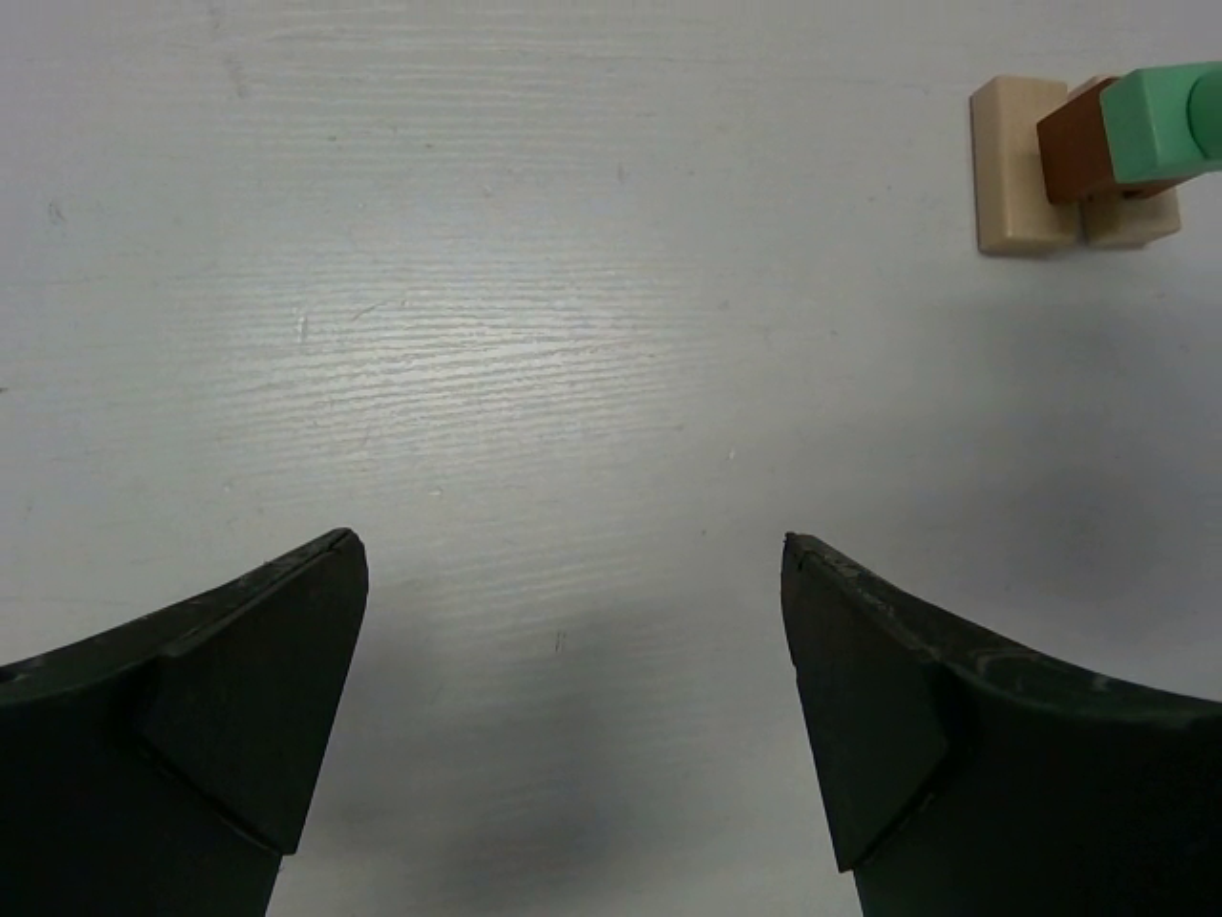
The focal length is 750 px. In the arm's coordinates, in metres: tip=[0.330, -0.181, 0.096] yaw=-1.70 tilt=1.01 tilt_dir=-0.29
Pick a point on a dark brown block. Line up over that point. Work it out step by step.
Dark brown block: pixel (1077, 149)
Spot straight below the gripper: (514, 546)
Error right in the picture ≈ 0.182 m
Error up in the picture ≈ 0.131 m
Picture right, in the arm's axes = (cos(yaw), sin(yaw)) = (cos(-1.70), sin(-1.70)) = (-0.129, -0.992)
Picture up, in the arm's axes = (-sin(yaw), cos(yaw)) = (0.992, -0.129)
Move = error right × picture right + error up × picture up = 0.182 × (-0.129, -0.992) + 0.131 × (0.992, -0.129) = (0.106, -0.197) m
Goal = tip + move = (0.330, -0.181) + (0.106, -0.197) = (0.436, -0.378) m
Length of the move = √(0.106² + (-0.197)²) = 0.224 m
Lined up before the move (within 0.02 m)? 0.224 ≥ 0.02, so no
